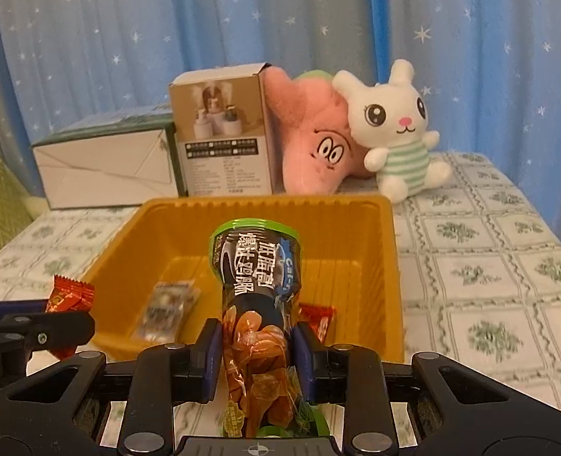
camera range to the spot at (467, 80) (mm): 611
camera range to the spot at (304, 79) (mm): 549
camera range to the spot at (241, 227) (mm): 174
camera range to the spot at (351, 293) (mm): 370
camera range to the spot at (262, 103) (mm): 519
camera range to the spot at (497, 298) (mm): 336
